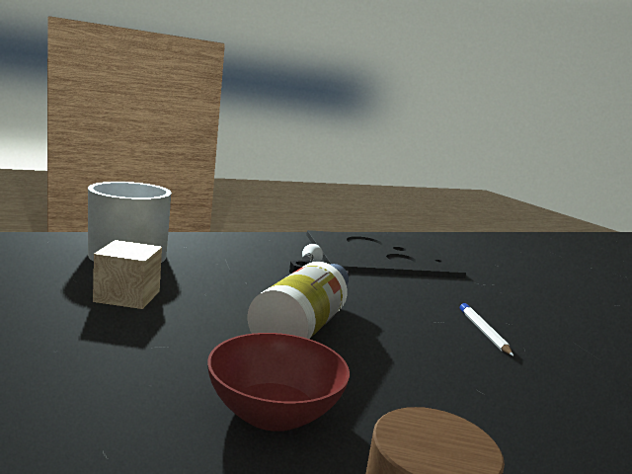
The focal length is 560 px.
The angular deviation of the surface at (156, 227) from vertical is 1°.
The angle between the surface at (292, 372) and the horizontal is 49°.
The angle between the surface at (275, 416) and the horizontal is 65°.
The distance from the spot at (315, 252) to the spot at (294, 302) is 24.7 cm.
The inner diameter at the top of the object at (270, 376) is 9.1 cm.
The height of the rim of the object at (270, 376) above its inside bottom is 3.1 cm.
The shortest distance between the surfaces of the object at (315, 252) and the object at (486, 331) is 18.0 cm.
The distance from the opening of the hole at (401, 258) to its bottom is 0.4 cm.
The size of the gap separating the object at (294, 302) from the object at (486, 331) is 13.2 cm.
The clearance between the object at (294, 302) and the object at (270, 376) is 2.9 cm.
